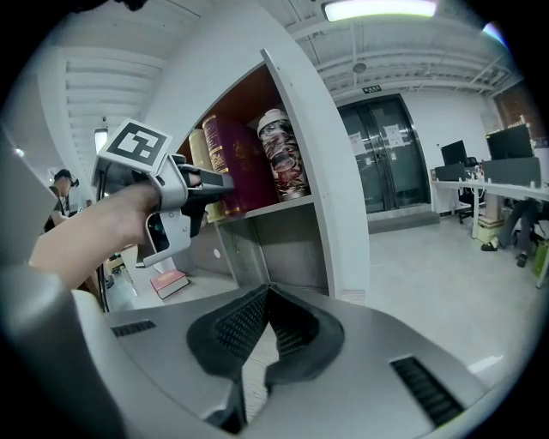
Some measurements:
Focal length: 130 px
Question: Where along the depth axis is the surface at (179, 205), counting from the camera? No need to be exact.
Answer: 125 millimetres

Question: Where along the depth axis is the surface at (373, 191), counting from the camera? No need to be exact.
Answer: 2124 millimetres

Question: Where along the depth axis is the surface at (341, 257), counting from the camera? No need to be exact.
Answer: 307 millimetres

